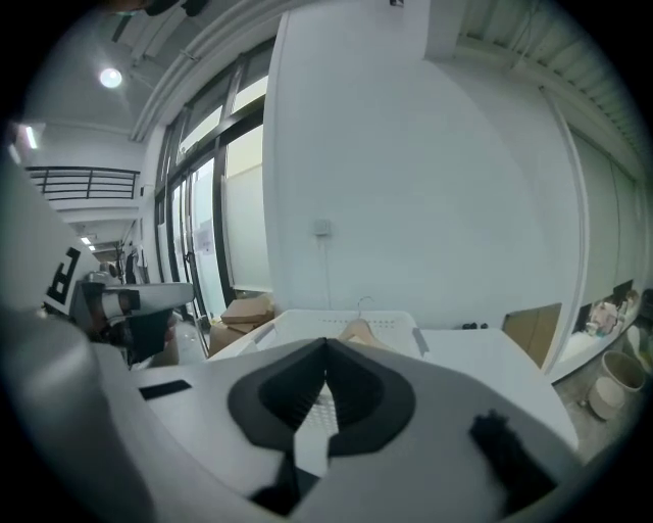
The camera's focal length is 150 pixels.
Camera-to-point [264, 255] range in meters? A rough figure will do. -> 1.35 m
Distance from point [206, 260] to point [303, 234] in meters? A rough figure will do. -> 1.58 m
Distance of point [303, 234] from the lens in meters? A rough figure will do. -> 0.86 m
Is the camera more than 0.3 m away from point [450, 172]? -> yes
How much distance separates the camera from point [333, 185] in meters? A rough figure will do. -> 0.77 m
